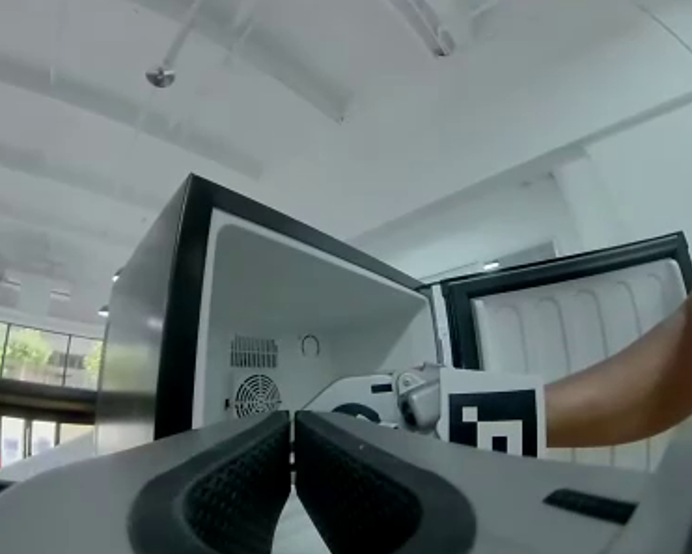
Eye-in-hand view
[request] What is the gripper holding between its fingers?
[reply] Nothing
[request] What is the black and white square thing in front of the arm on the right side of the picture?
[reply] It is a printed square marker with a black and white block pattern.
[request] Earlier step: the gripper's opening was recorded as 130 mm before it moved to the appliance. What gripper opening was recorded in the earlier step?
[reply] 130 mm
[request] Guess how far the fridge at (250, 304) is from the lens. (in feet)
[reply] Roughly 1 foot
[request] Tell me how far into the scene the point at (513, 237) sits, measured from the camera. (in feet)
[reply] Roughly 12 feet
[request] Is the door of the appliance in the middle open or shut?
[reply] The door is open.
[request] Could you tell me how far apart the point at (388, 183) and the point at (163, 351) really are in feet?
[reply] Roughly 9 feet
